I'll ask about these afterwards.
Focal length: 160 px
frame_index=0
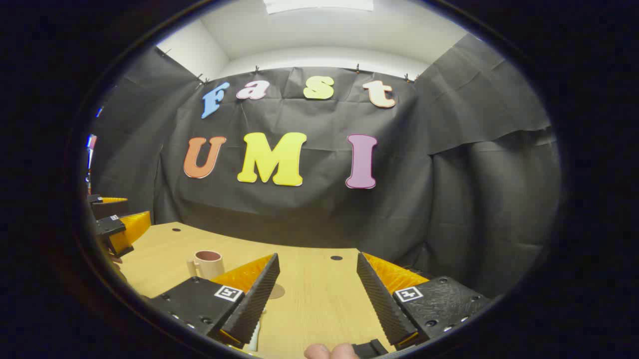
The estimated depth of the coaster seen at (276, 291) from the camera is 0.335 m.
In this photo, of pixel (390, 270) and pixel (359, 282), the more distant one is pixel (359, 282).
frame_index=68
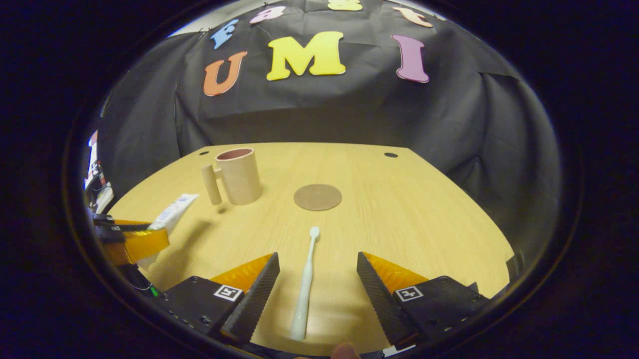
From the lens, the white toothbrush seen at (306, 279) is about 0.137 m away.
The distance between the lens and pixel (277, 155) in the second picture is 0.534 m.
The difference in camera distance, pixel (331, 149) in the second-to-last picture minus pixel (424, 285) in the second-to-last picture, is 0.753 m.
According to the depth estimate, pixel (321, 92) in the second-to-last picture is 0.947 m from the camera.
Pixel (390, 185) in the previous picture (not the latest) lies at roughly 0.747 m from the camera.
